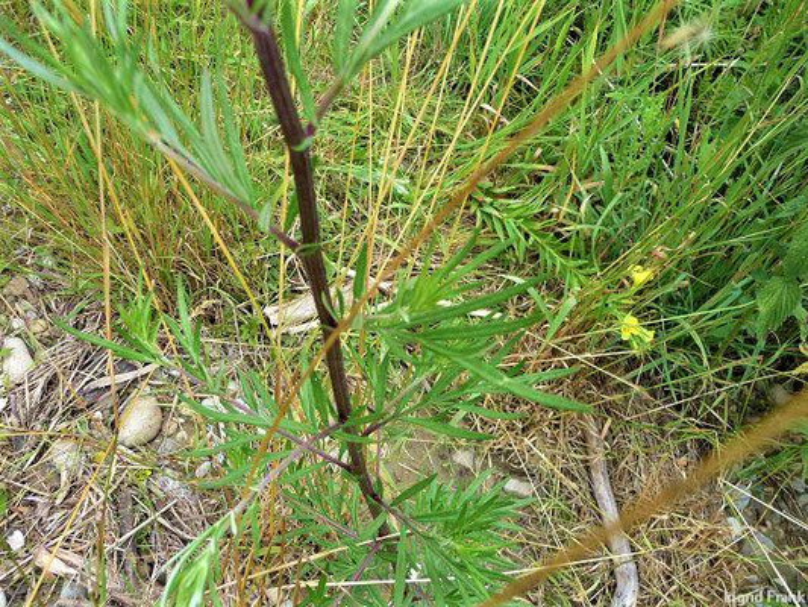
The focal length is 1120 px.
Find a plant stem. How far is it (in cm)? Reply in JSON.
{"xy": [311, 242], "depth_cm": 58.0}
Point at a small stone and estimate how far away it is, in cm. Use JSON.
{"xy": [140, 421], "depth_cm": 109.2}
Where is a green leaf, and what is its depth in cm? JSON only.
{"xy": [505, 380], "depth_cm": 58.9}
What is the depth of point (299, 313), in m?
1.204
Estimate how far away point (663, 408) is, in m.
1.169
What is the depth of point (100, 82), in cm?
49.3
